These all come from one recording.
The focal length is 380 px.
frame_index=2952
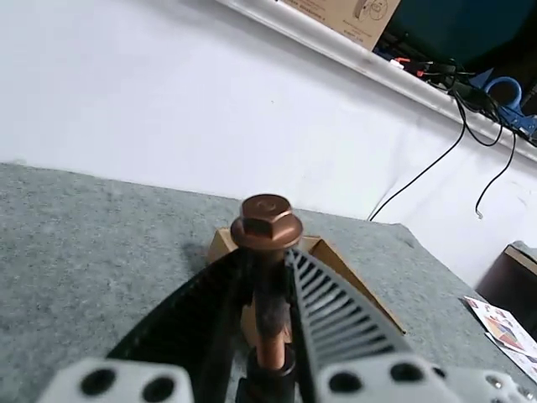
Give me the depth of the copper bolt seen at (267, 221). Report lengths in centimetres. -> The depth is 10.3 cm.
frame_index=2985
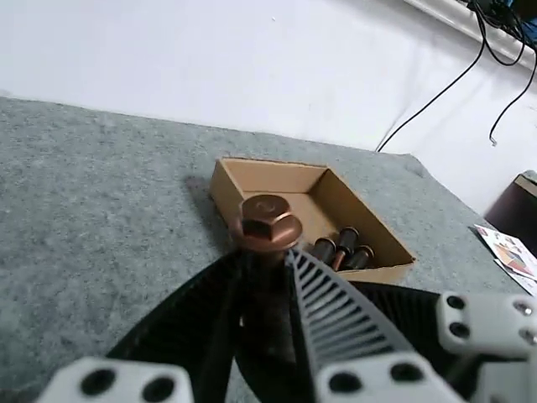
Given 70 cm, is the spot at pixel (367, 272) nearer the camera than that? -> yes
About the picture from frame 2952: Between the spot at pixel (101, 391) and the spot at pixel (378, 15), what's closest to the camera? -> The spot at pixel (101, 391) sits closer.
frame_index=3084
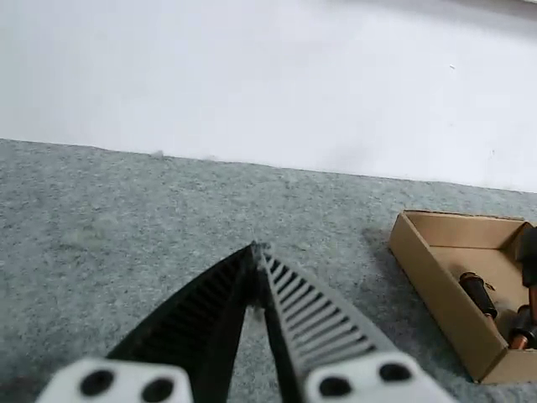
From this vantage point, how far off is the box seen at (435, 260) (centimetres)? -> It's about 30.5 cm away.
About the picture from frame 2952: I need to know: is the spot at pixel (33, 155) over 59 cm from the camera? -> no
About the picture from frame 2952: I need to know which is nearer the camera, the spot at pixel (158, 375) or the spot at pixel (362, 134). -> The nearer one is the spot at pixel (158, 375).
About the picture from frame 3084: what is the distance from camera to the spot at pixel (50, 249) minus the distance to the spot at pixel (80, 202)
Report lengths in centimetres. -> Just about -5.7 cm.
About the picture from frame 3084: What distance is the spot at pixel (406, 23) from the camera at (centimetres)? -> Roughly 41.8 cm from the viewpoint.
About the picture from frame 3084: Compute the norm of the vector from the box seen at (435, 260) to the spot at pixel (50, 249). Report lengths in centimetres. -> Roughly 30.6 cm in a straight line.
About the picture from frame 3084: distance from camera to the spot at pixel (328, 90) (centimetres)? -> Looks like 44.8 cm.
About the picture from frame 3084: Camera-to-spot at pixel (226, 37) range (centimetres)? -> I'd say 40.2 cm.
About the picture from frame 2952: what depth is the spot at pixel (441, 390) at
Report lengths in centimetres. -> Somewhere near 7.2 cm.
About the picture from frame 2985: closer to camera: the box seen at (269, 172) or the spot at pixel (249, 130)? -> Should be the box seen at (269, 172).
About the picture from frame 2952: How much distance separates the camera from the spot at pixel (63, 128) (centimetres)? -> Maybe 41.9 cm.
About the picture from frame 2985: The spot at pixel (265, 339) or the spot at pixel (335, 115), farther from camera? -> I think the spot at pixel (335, 115).
